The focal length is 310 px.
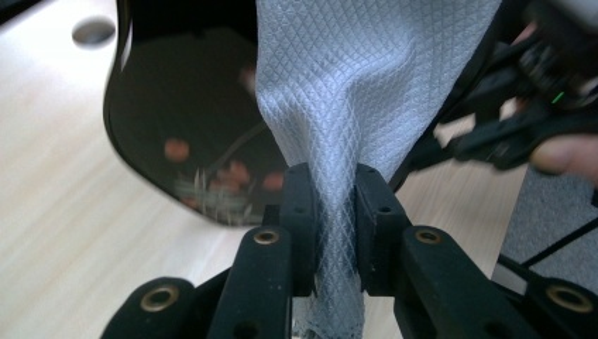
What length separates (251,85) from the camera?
0.149 metres

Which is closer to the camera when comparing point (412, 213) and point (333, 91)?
point (333, 91)

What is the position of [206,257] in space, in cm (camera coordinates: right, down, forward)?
(-8.2, 7.8, 27.2)

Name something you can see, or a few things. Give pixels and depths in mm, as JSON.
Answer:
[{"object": "tray", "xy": [184, 106], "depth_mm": 158}, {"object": "cloth", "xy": [353, 106], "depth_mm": 86}]

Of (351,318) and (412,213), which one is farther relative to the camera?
(412,213)

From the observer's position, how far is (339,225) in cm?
7.9

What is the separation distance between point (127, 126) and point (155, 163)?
0.034 m

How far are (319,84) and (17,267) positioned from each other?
31.9 cm

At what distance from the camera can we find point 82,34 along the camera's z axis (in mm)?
370

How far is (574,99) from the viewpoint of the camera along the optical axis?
6.06 inches

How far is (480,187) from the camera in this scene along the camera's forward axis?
1.049 ft

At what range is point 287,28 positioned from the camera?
0.080 meters

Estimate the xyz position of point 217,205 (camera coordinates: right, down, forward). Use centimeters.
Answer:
(-6.5, 2.8, 24.4)

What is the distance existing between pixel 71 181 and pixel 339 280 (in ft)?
1.029

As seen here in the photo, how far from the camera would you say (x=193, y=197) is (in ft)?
0.758

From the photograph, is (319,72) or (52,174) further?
(52,174)

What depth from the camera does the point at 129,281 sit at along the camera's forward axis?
26.0 cm

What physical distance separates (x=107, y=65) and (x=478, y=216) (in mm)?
439
